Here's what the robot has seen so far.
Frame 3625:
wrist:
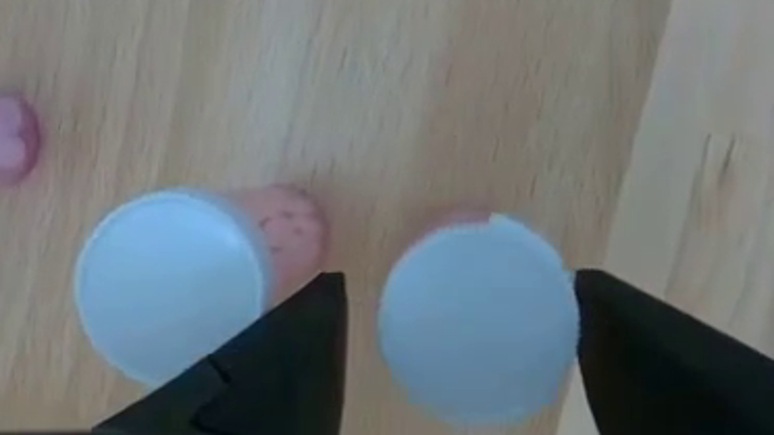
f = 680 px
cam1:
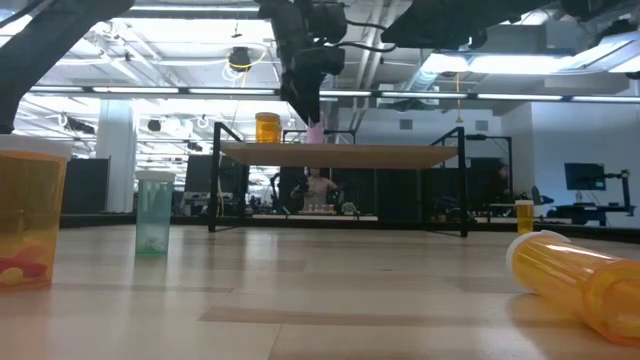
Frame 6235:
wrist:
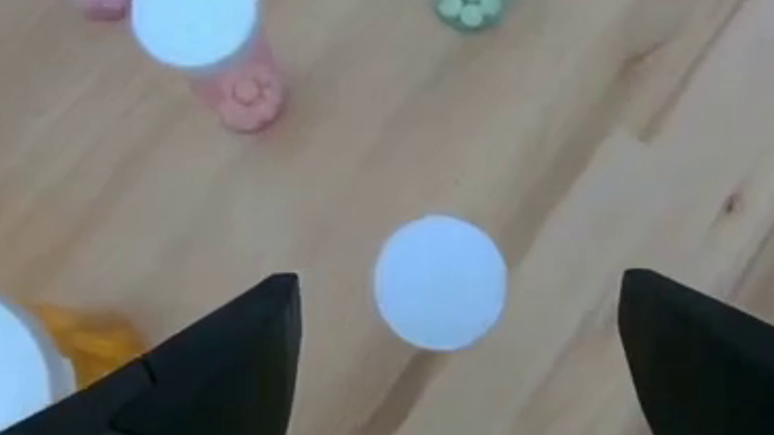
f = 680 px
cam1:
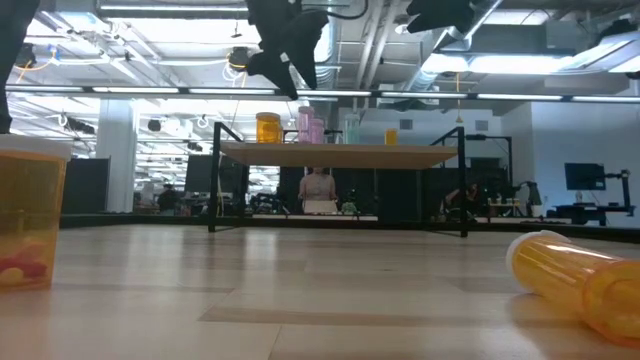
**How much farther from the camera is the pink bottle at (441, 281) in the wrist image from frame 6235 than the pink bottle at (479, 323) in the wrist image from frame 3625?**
0.04 m

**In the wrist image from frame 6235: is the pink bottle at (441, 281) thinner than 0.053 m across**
yep

